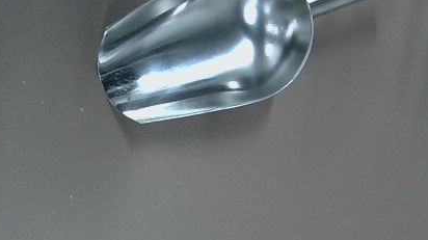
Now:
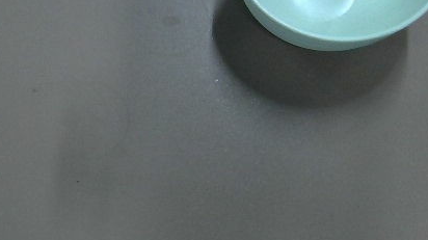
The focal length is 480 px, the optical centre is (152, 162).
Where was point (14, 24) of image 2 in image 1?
out of view
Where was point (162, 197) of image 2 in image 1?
out of view
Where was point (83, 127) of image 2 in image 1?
out of view
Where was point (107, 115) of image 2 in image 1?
out of view
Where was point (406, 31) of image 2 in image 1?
out of view
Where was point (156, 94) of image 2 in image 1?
out of view
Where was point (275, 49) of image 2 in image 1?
out of view
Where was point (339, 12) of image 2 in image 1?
out of view
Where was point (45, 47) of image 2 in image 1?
out of view
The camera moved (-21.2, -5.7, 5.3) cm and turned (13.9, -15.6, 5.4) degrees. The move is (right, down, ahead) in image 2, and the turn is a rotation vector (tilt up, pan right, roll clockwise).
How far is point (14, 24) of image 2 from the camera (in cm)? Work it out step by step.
Same point in image 1: out of view, so can't triangulate
Depth by eye ≈ 36.5 cm
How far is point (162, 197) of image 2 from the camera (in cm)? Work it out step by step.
Same point in image 1: out of view, so can't triangulate
Depth by eye ≈ 32.9 cm
